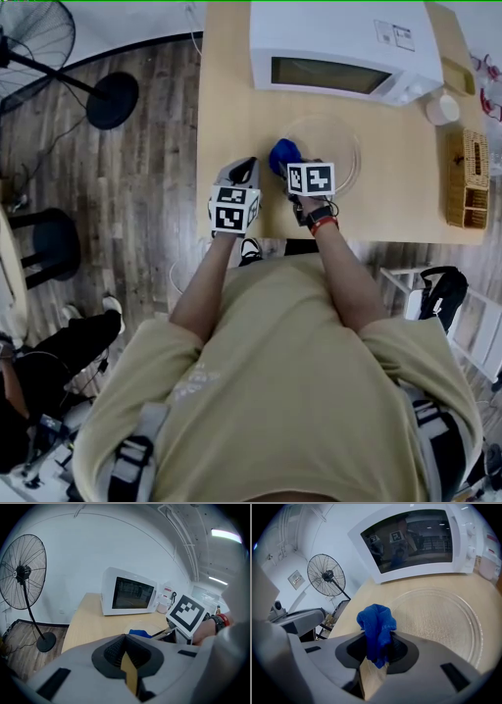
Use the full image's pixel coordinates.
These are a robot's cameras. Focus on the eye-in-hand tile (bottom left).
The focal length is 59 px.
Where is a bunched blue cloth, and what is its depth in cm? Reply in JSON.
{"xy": [138, 632], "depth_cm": 17.3}
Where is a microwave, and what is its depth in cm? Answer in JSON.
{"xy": [128, 593], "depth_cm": 32.1}
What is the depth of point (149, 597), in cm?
40.1
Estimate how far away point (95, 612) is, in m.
0.348
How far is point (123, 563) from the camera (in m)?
0.908
